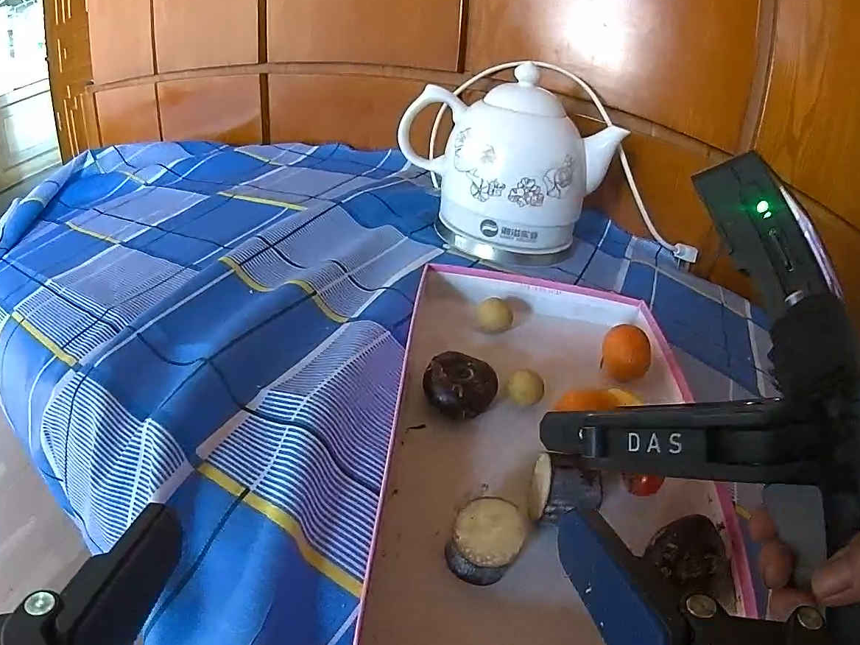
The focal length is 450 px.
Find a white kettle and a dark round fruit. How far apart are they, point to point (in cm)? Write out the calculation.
White kettle: pixel (517, 171), depth ≈ 36.4 cm
Dark round fruit: pixel (460, 383), depth ≈ 25.1 cm
Offset across the image ≈ 20.5 cm
Depth offset = 36.4 - 25.1 = 11.3 cm
Straight-line distance = sqrt(offset across the image^2 + depth offset^2) = sqrt(20.5^2 + 11.3^2) = 23.4 cm
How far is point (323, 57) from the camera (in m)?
0.605
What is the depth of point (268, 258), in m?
0.396
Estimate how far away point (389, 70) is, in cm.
57.0
